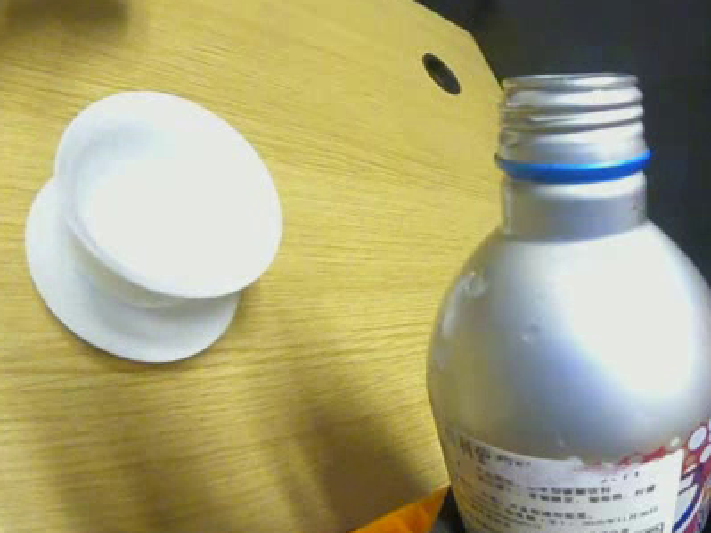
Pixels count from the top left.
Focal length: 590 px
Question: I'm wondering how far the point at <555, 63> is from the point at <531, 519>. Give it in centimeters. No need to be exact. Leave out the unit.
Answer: 64

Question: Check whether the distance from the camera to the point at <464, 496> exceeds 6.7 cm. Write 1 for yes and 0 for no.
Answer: 1

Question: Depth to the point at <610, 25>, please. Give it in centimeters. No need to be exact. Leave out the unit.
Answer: 55

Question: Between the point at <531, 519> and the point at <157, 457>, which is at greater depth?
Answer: point at <157, 457>

